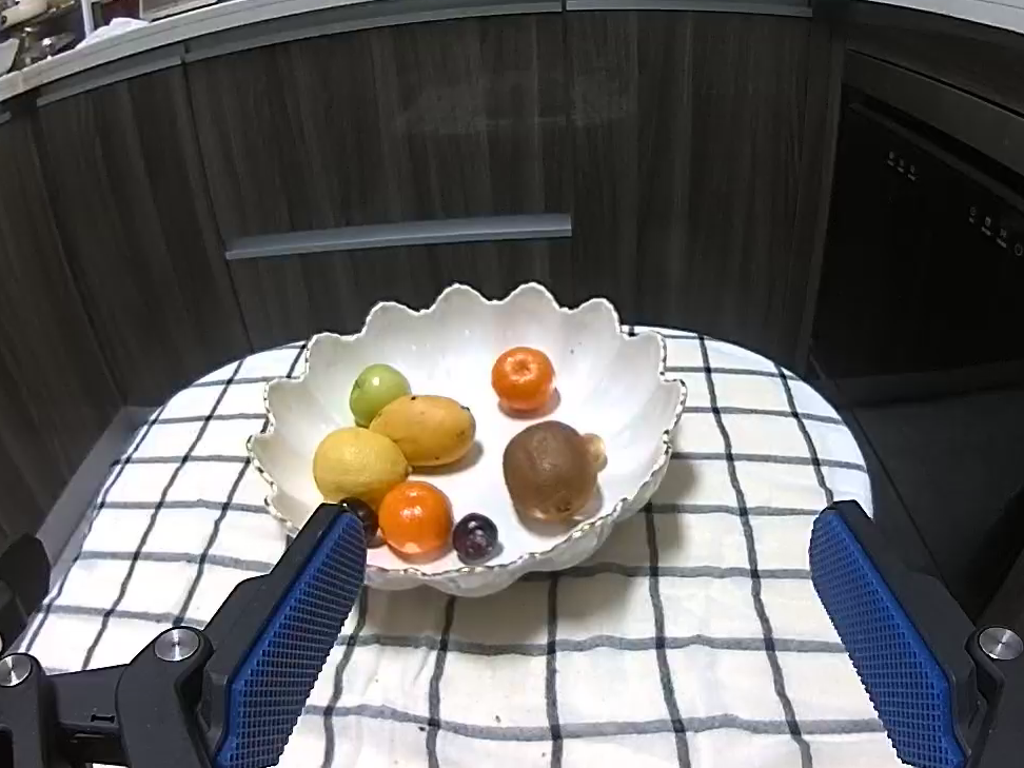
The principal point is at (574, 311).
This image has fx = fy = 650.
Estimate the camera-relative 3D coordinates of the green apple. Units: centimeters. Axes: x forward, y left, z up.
45.3, 15.0, -4.4
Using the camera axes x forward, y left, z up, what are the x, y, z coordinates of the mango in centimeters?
42.3, 10.8, -6.6
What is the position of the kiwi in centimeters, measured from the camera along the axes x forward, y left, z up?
37.7, 2.3, -8.2
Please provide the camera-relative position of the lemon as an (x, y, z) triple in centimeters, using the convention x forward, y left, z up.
38.0, 14.1, -8.3
